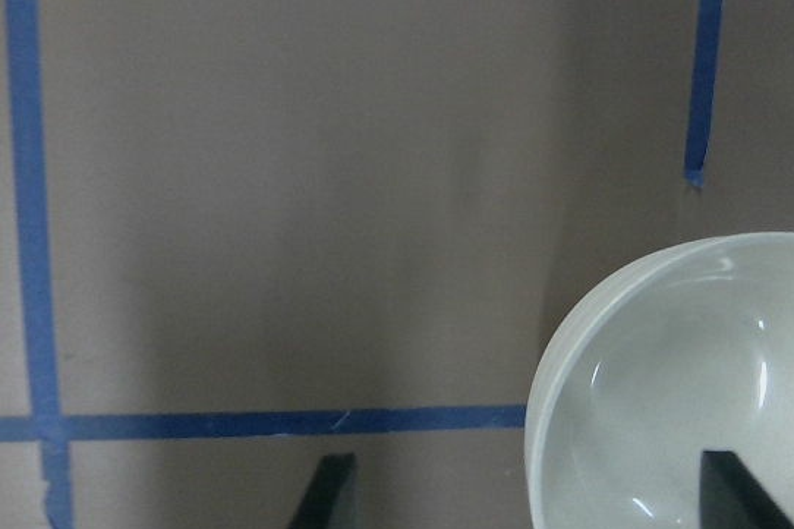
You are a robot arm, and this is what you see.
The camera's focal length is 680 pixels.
Does the bowl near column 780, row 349 lie left or right of the jaws?
right
How far forward of the tool tip is the bowl, along the tool axis? Roughly is fine.
11 centimetres
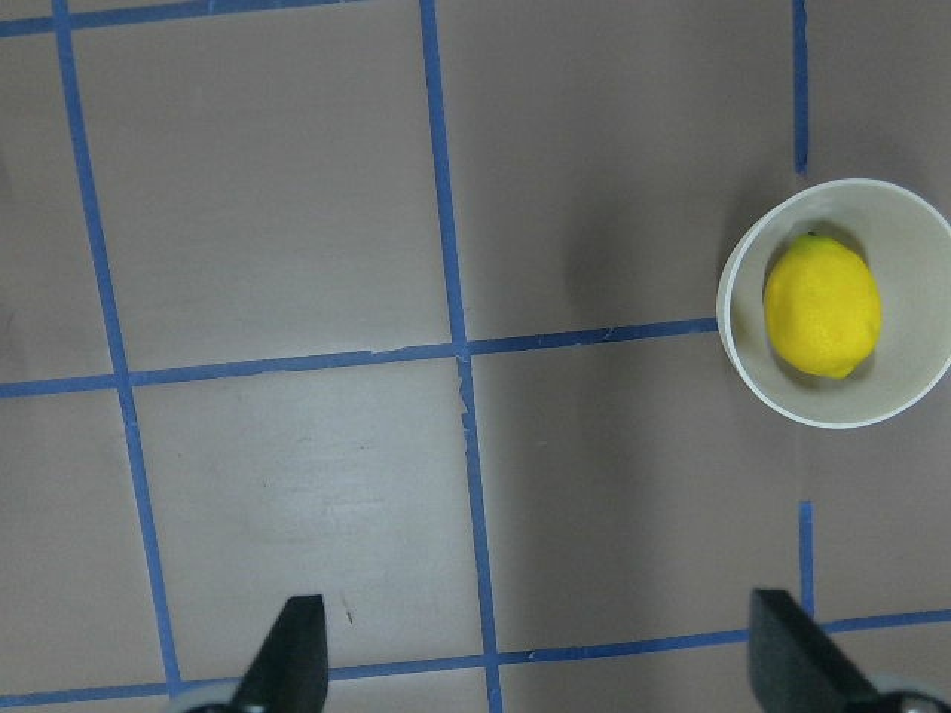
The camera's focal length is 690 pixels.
Does the bowl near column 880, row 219 lie left or right of the jaws?
right
How far forward of the tool tip is the bowl, along the tool axis? Roughly is fine.
29 centimetres
